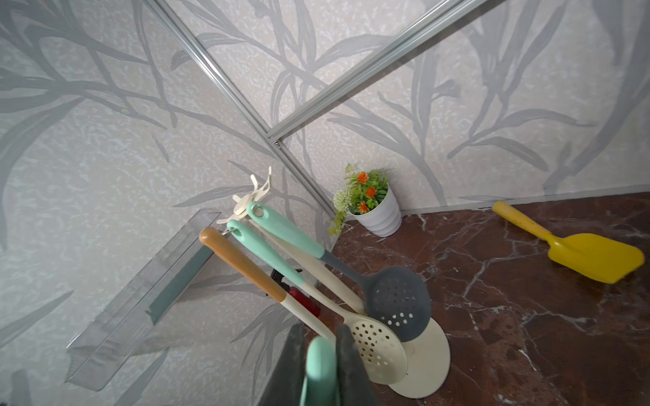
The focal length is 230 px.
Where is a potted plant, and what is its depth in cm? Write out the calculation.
Location: (366, 199)
Opposite edges: (333, 198), (398, 208)
Span in pixels = √((398 − 333)² + (208 − 198)²) = 66 px
Physical span ≈ 18.1 cm
Depth = focal length × physical span / span in pixels = 230 × 18.1 / 66 = 63.1 cm
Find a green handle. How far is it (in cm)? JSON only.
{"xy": [272, 220], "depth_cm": 23.9}
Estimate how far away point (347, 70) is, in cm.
47.9
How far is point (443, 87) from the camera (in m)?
0.431
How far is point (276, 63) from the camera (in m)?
0.566
